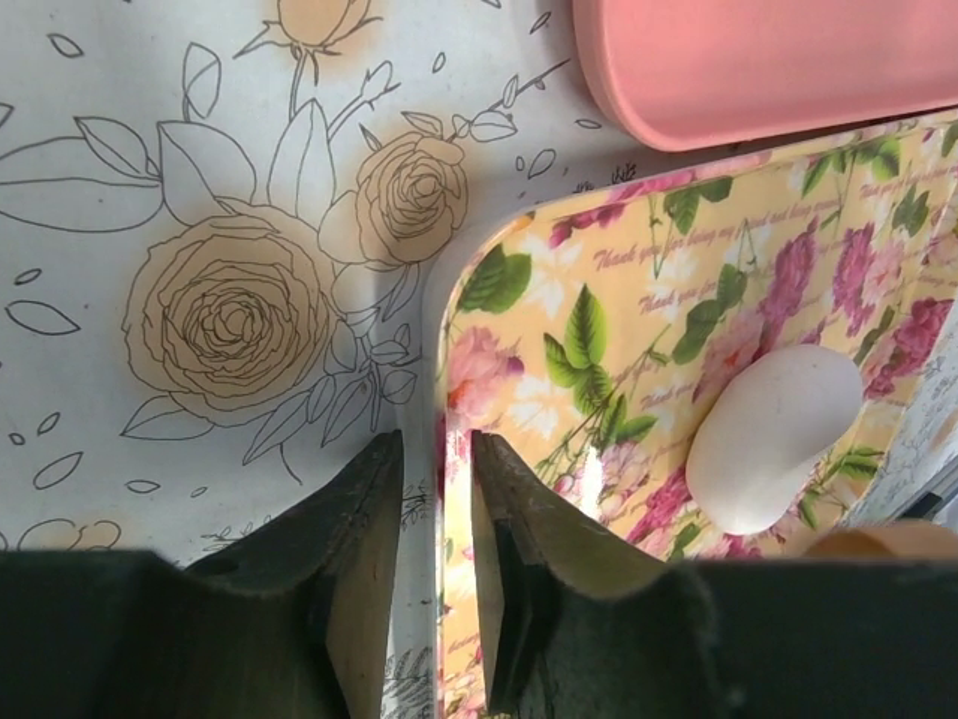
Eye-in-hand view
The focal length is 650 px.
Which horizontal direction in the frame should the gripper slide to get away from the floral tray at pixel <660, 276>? left
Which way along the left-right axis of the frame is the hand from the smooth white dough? left
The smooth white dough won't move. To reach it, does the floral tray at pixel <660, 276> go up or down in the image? down
